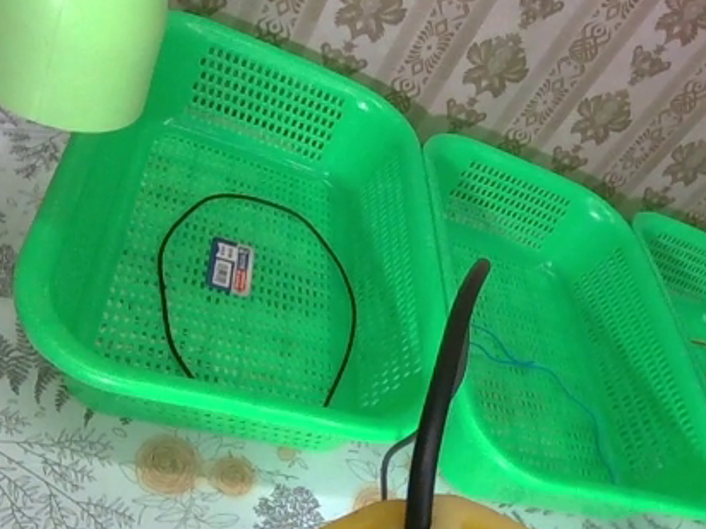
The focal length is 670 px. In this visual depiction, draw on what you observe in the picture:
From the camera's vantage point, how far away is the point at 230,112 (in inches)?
25.17

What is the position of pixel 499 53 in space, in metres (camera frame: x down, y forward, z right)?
(-0.209, 0.660, 0.146)

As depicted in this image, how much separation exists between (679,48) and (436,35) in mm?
250

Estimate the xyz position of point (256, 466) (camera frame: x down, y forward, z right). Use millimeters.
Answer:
(135, 446, -64)

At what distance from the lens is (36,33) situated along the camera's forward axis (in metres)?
0.295

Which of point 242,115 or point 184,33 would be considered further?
point 242,115

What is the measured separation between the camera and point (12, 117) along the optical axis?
559 mm

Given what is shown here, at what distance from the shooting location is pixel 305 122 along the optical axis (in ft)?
2.134

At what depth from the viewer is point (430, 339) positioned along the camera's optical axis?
458 mm

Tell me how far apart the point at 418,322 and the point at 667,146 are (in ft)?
1.467

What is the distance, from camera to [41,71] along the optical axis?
0.306 m

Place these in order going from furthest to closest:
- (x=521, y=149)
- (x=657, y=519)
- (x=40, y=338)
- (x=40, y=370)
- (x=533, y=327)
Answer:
(x=521, y=149) → (x=533, y=327) → (x=657, y=519) → (x=40, y=370) → (x=40, y=338)

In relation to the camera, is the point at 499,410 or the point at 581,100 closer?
the point at 499,410

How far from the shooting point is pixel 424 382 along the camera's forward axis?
437 millimetres

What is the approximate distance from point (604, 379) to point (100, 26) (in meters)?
0.539

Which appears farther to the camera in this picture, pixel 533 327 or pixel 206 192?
pixel 533 327

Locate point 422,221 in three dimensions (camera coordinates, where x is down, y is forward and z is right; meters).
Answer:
(-0.034, 0.541, 0.057)

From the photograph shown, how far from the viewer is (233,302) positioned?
0.525 metres

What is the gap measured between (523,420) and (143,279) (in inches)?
13.31

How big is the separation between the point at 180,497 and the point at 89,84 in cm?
24.4

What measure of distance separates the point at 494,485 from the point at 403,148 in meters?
0.309

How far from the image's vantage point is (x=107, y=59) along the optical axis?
1.019ft

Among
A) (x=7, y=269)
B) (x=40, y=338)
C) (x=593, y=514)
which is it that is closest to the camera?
(x=40, y=338)
